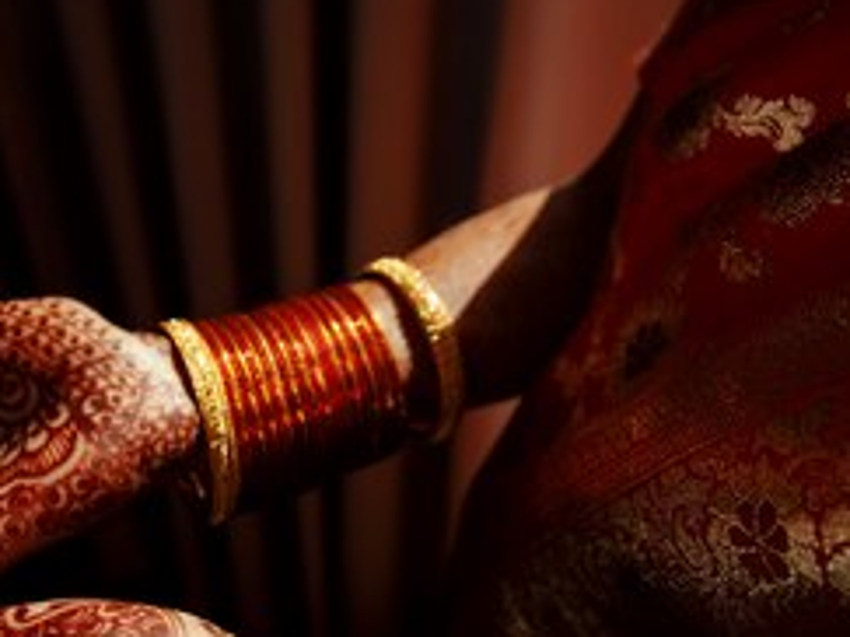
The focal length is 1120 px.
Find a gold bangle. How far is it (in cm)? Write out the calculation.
Pixel: (211, 418)
Endpoints: (183, 320), (229, 516)
Span in the image = √((229 - 183)² + (516 - 320)²) = 201 px
Actual span ≈ 6.3 cm
Depth = focal length × actual span / span in the image = 1120 × 6.3 / 201 = 35.1 cm
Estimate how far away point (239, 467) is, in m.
0.356
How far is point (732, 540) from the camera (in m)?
0.270
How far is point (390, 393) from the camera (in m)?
0.385
